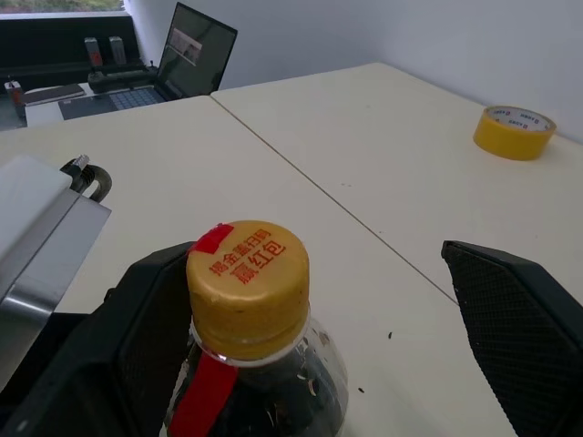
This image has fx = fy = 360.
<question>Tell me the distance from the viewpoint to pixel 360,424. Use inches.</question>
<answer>Roughly 8.2 inches.</answer>
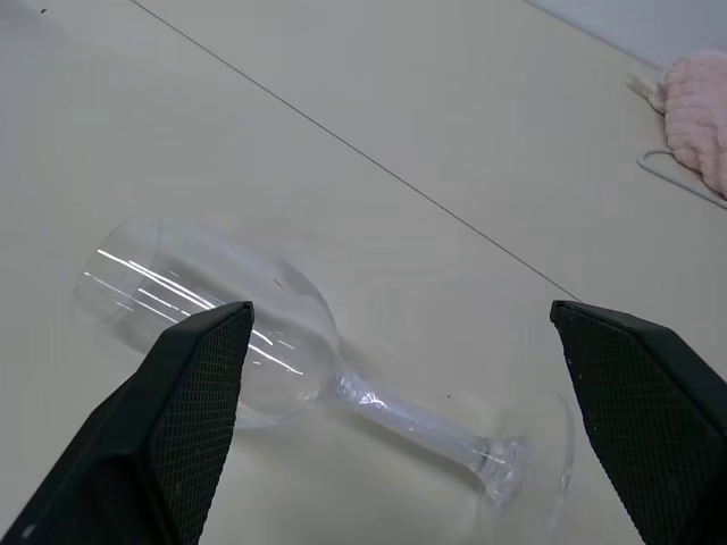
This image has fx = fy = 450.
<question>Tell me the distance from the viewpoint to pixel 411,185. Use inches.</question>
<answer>Roughly 12.3 inches.</answer>
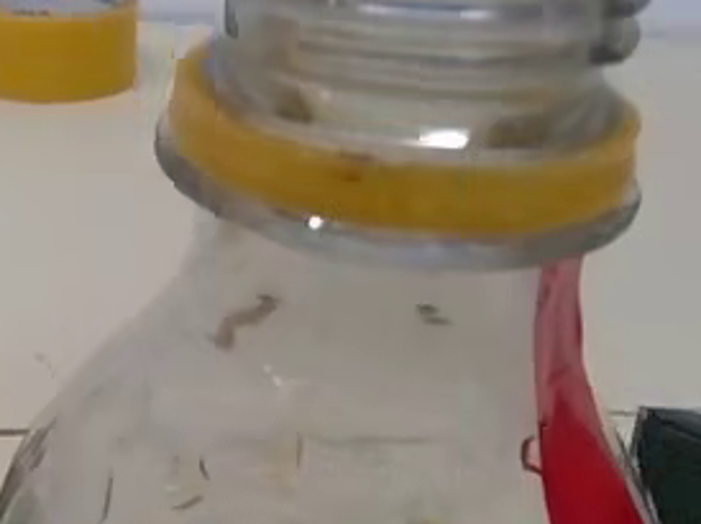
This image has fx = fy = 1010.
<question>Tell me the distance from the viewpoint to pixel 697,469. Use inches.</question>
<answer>Roughly 3.7 inches.</answer>
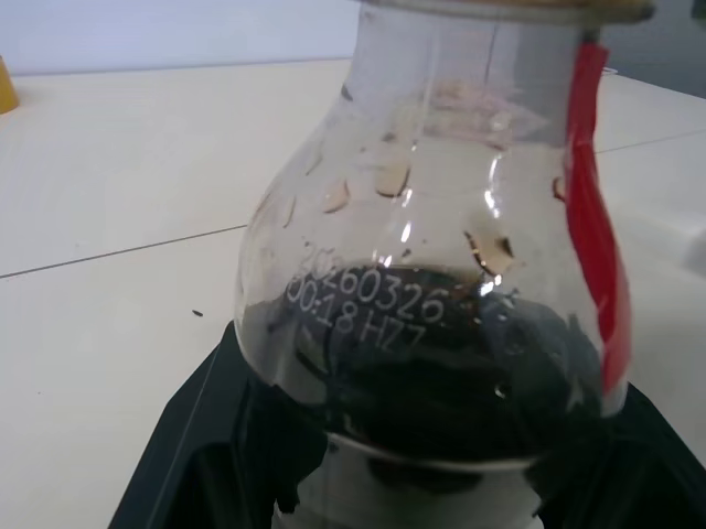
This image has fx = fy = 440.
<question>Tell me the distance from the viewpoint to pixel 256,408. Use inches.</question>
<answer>Roughly 2.6 inches.</answer>
